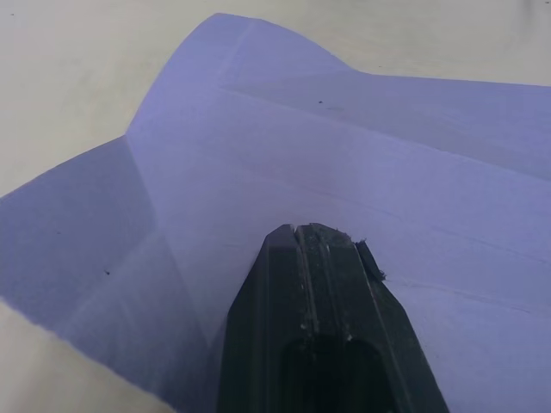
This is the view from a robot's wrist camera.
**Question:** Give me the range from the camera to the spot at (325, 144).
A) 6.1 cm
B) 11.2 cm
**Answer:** B

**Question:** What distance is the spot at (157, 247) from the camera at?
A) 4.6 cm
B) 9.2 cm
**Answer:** B

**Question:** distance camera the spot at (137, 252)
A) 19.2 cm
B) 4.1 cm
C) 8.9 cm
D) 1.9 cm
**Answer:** C

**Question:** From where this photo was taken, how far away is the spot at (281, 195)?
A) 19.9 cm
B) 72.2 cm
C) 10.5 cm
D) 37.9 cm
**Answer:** C

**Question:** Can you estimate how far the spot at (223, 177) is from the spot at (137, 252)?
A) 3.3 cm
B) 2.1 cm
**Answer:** A

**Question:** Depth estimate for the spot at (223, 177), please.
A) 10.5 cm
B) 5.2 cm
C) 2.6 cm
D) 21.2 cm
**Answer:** A

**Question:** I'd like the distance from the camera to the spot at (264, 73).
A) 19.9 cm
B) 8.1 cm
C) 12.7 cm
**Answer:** C

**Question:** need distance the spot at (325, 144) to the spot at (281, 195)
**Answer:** 2.4 cm

